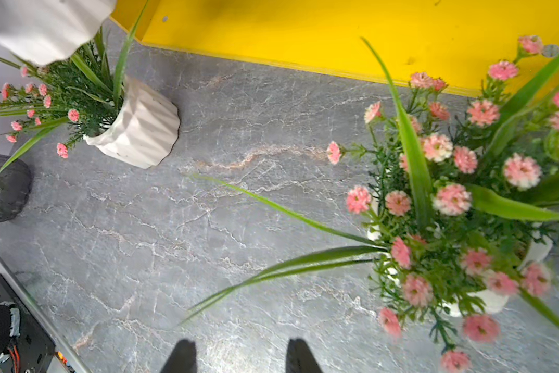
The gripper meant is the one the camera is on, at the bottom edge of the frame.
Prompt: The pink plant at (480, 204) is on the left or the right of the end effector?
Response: right

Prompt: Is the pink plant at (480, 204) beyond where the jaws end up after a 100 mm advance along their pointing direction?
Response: no

